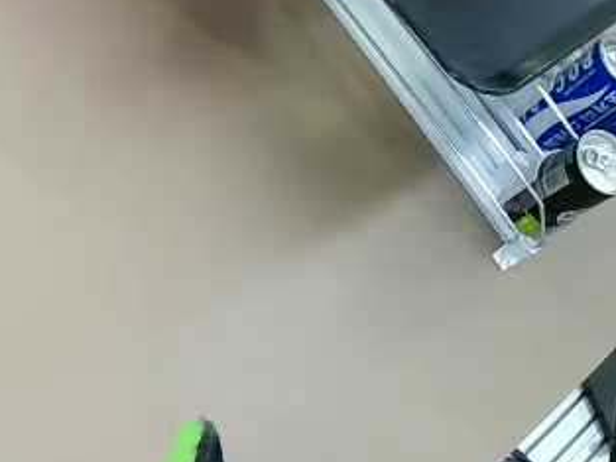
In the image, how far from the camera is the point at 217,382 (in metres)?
0.506

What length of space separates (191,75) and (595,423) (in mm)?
568

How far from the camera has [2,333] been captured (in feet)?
1.558

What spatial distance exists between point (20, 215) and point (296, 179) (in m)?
0.216

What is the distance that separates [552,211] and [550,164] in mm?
37

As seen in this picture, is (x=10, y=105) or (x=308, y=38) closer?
(x=10, y=105)

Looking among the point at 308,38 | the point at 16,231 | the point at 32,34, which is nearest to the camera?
the point at 16,231

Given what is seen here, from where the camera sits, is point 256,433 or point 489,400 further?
point 489,400

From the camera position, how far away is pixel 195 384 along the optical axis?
50.2 centimetres

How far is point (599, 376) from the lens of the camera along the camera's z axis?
74.4 cm

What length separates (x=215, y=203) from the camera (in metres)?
0.543

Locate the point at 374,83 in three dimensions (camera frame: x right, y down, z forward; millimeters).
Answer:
(57, -129, 610)

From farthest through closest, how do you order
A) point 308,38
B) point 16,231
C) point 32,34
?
point 308,38 → point 32,34 → point 16,231

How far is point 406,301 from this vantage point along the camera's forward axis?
56.2cm

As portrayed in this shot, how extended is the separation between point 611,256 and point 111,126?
1.509 ft

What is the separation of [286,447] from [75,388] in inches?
6.20

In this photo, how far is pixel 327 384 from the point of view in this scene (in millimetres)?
528

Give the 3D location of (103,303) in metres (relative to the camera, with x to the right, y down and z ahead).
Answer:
(-0.148, 0.053, 0.501)

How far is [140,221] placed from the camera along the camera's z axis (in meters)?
0.524

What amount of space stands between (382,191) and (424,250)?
0.059 metres

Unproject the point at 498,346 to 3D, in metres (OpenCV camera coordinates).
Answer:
(0.158, 0.097, 0.573)

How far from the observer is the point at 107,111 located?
54.0cm
